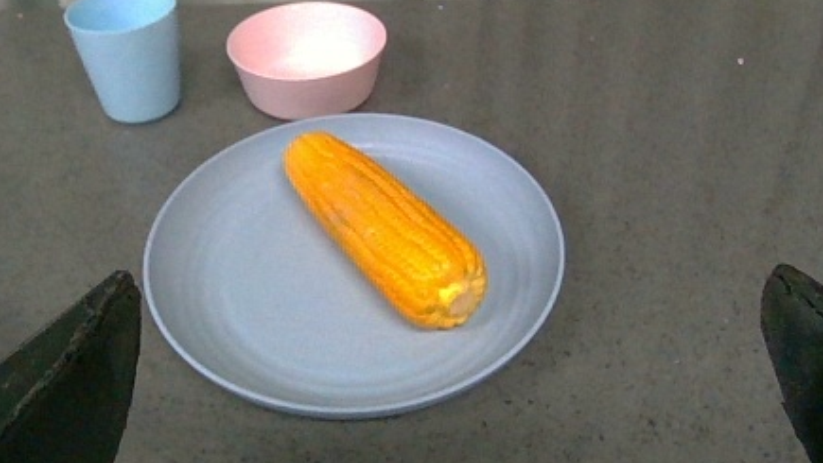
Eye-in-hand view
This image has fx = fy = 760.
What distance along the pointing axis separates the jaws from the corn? 23.2 centimetres
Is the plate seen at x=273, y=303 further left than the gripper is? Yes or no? yes
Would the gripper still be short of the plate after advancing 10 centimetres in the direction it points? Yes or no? yes
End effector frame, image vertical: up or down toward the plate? down
